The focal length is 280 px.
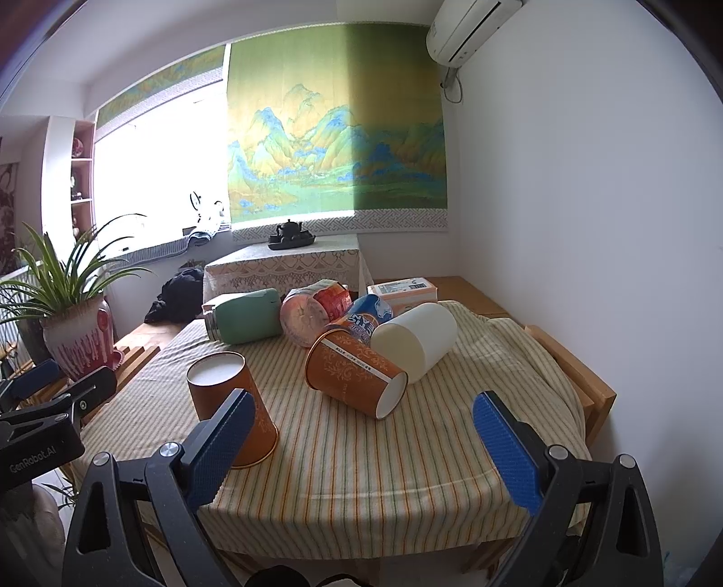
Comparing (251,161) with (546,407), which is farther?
(251,161)

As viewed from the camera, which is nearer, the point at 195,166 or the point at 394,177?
the point at 394,177

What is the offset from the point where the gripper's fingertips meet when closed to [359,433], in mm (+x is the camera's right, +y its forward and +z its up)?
(-5, 116, -77)

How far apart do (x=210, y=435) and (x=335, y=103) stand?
1956 millimetres

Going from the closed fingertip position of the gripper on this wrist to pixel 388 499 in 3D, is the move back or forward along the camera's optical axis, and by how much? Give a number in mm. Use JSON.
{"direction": "forward", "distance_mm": 46}

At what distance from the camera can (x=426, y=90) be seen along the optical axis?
1397 millimetres

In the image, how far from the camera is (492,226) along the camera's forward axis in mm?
1340

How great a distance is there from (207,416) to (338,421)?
12.7cm

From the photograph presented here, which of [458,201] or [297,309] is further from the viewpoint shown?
[458,201]

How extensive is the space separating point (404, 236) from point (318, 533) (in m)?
1.799

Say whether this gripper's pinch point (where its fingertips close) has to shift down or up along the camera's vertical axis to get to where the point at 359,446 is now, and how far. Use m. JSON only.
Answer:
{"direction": "down", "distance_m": 0.083}

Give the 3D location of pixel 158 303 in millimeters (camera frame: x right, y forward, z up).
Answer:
(-1254, 1376, 56)

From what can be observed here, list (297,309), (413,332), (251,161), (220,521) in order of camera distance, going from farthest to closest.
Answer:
(251,161) → (297,309) → (413,332) → (220,521)

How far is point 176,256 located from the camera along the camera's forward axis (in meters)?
1.727

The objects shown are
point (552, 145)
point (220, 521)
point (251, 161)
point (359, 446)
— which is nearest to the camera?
point (220, 521)

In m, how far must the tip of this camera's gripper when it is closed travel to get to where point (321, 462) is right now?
0.129

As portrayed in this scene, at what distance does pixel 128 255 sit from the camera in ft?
5.418

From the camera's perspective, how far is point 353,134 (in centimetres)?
152.6

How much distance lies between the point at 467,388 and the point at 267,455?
220 millimetres

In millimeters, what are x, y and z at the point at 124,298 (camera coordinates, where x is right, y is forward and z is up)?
(-2157, 1823, 127)

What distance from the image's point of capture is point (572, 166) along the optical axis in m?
0.658

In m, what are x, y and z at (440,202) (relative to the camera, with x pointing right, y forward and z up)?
(0.517, 1.717, 0.736)

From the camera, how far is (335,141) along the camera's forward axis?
5.048 ft

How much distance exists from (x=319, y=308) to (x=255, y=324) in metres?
0.112

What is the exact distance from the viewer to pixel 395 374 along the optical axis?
245mm

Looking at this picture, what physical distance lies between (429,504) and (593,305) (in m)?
0.892

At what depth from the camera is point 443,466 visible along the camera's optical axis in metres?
0.199
